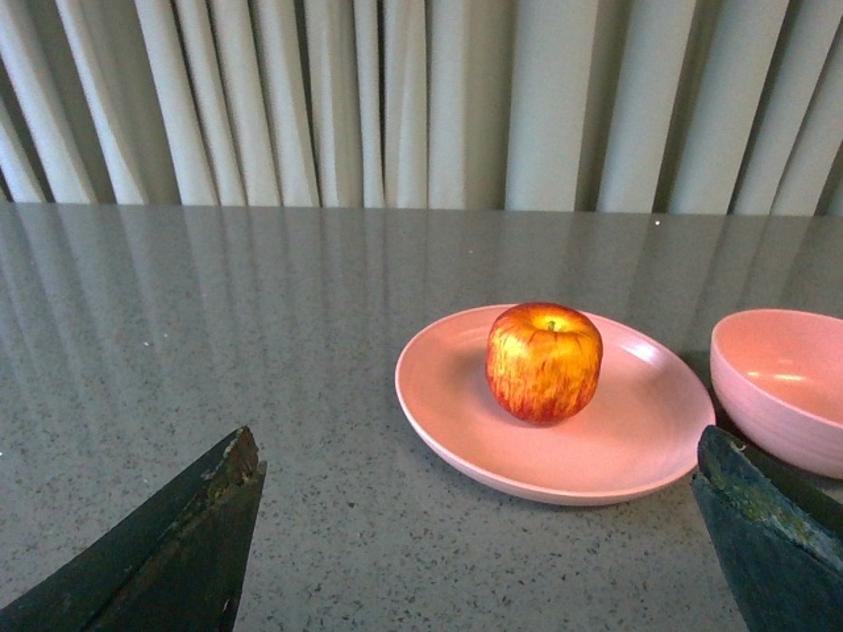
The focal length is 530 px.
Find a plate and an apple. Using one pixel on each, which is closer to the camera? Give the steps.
Plate: pixel (448, 408), depth ≈ 33.6 cm
Apple: pixel (544, 362), depth ≈ 29.4 cm
Comparison: 29.4 < 33.6
Answer: apple
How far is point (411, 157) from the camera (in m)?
0.675
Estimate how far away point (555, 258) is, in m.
0.581
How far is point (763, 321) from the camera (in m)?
0.359
